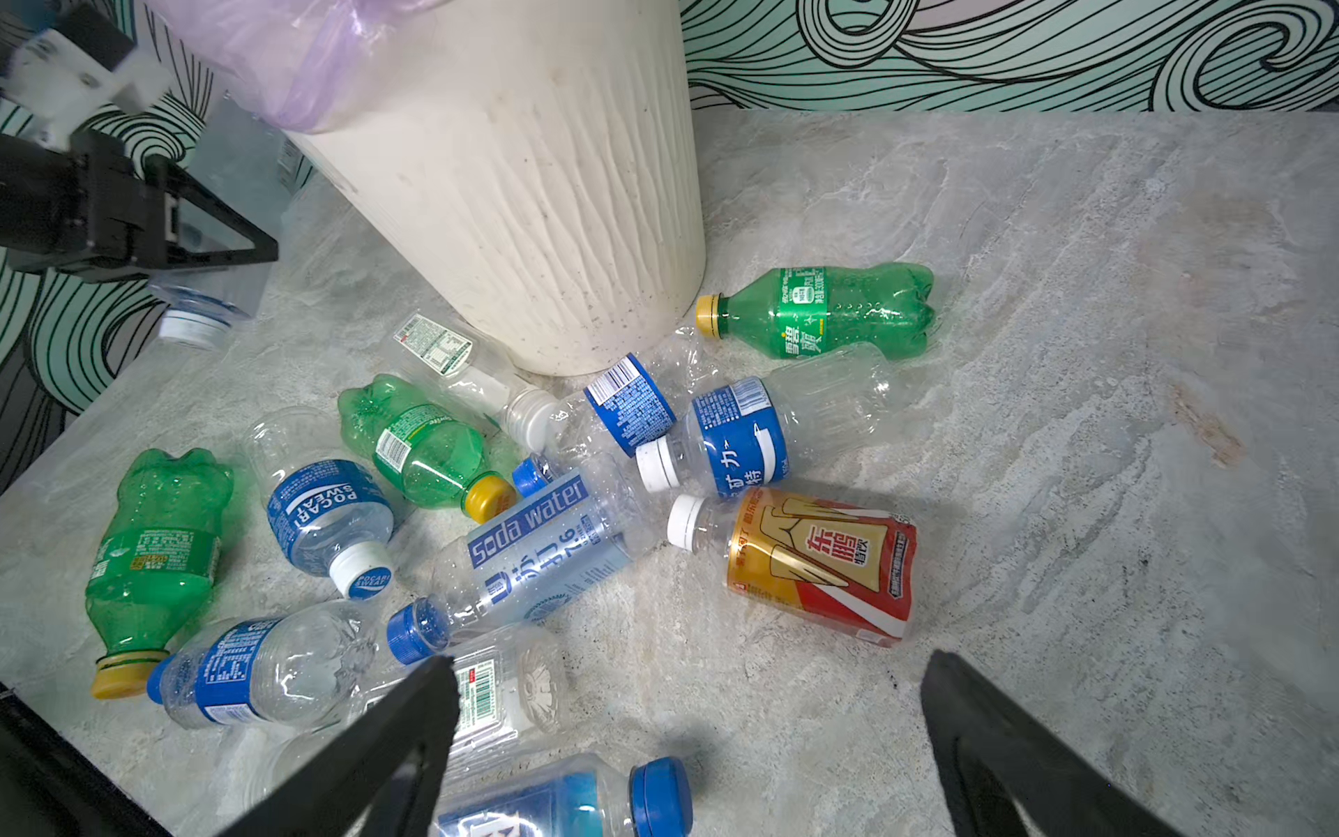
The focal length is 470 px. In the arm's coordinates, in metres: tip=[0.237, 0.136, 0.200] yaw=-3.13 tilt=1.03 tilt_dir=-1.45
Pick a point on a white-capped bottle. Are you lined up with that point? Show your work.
White-capped bottle: at (774, 425)
Spot straight below the gripper: (749, 709)
Offset right in the picture: about 0.029 m
Offset up in the picture: about 0.130 m
Picture right, in the arm's axes = (cos(yaw), sin(yaw)) = (cos(-3.13), sin(-3.13)) = (-1.000, -0.012)
Picture up, in the arm's axes = (-sin(yaw), cos(yaw)) = (0.012, -1.000)
Move = offset right * picture right + offset up * picture up = 0.029 * (-1.000, -0.012) + 0.130 * (0.012, -1.000) = (-0.027, -0.130) m
New position = tip + move = (0.237, 0.136) + (-0.027, -0.130) = (0.210, 0.006) m
Length of the move = sqrt((-0.027)^2 + (-0.130)^2) = 0.133 m
Lined up (within 0.02 m)? 0.133 >= 0.02, so no
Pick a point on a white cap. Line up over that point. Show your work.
White cap: at (685, 507)
Spot straight below the gripper: (749, 709)
Offset right in the picture: about -0.027 m
Offset up in the picture: about 0.093 m
Picture right, in the arm's axes = (cos(yaw), sin(yaw)) = (cos(-3.13), sin(-3.13)) = (-1.000, -0.012)
Picture up, in the arm's axes = (-sin(yaw), cos(yaw)) = (0.012, -1.000)
Move = offset right * picture right + offset up * picture up = -0.027 * (-1.000, -0.012) + 0.093 * (0.012, -1.000) = (0.028, -0.093) m
New position = tip + move = (0.237, 0.136) + (0.028, -0.093) = (0.265, 0.043) m
Length of the move = sqrt(0.028^2 + (-0.093)^2) = 0.097 m
Lined up before the move (within 0.02 m)? 0.097 >= 0.02, so no
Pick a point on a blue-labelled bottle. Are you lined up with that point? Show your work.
Blue-labelled bottle: at (332, 521)
Spot straight below the gripper: (749, 709)
Offset right in the picture: about -0.259 m
Offset up in the picture: about 0.099 m
Picture right, in the arm's axes = (cos(yaw), sin(yaw)) = (cos(-3.13), sin(-3.13)) = (-1.000, -0.012)
Picture up, in the arm's axes = (-sin(yaw), cos(yaw)) = (0.012, -1.000)
Move = offset right * picture right + offset up * picture up = -0.259 * (-1.000, -0.012) + 0.099 * (0.012, -1.000) = (0.260, -0.096) m
New position = tip + move = (0.237, 0.136) + (0.260, -0.096) = (0.497, 0.040) m
Length of the move = sqrt(0.260^2 + (-0.096)^2) = 0.277 m
Lined up (within 0.02 m)? 0.277 >= 0.02, so no
